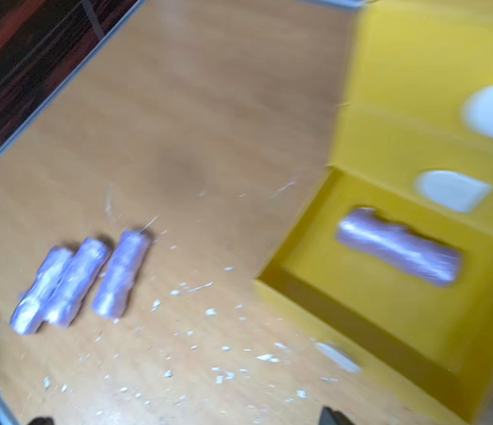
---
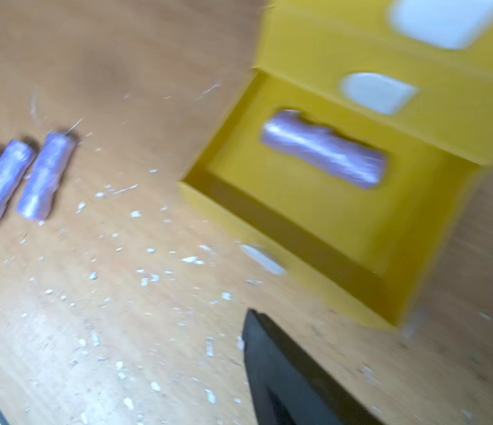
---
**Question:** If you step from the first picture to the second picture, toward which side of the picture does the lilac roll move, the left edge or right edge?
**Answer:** Left edge.

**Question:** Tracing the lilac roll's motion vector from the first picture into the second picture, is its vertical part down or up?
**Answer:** Up.

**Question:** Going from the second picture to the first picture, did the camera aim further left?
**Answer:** Yes.

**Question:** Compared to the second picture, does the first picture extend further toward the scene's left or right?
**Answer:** Left.

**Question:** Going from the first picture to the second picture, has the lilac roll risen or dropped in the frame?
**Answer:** Risen.

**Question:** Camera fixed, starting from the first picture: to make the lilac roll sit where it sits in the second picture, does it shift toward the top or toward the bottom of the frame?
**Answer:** Toward the top.

